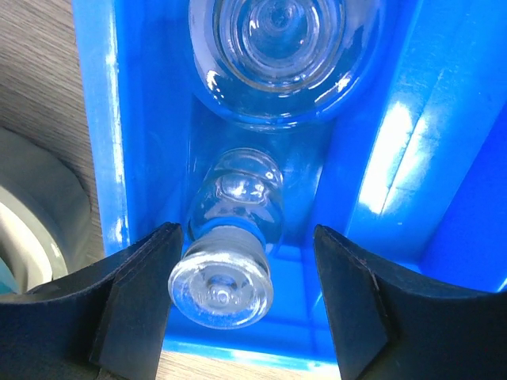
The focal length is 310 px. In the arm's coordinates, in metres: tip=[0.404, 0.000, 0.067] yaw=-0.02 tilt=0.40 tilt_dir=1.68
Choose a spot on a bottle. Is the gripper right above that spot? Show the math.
Bottle: pixel (220, 286)
Where the gripper would land: (247, 229)
Gap right in the image ≈ -0.006 m
Gap up in the image ≈ 0.005 m (measured in the arm's xy plane; from this camera angle, the point appears below the landing spot)
Image right, in the arm's axes = (cos(yaw), sin(yaw)) = (cos(-0.02), sin(-0.02)) = (1.000, -0.020)
Image up, in the arm's axes = (-sin(yaw), cos(yaw)) = (0.020, 1.000)
Move = gap right * image right + gap up * image up = -0.006 * (1.000, -0.020) + 0.005 * (0.020, 1.000) = (-0.006, 0.005) m
New position = tip + move = (0.404, 0.000) + (-0.006, 0.005) = (0.398, 0.005) m
Length of the move = sqrt((-0.006)^2 + 0.005^2) = 0.008 m
Lined up (within 0.02 m)? 0.008 < 0.02, so yes
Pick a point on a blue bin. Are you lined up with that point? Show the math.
Blue bin: pixel (413, 184)
Where the gripper would land: (247, 229)
Gap right in the image ≈ 0.098 m
Gap up in the image ≈ 0.004 m
Image right, in the arm's axes = (cos(yaw), sin(yaw)) = (cos(-0.02), sin(-0.02)) = (1.000, -0.020)
Image up, in the arm's axes = (-sin(yaw), cos(yaw)) = (0.020, 1.000)
Move = gap right * image right + gap up * image up = 0.098 * (1.000, -0.020) + 0.004 * (0.020, 1.000) = (0.098, 0.002) m
New position = tip + move = (0.404, 0.000) + (0.098, 0.002) = (0.502, 0.002) m
Length of the move = sqrt(0.098^2 + 0.002^2) = 0.098 m
Lined up (within 0.02 m)? 0.098 >= 0.02, so no
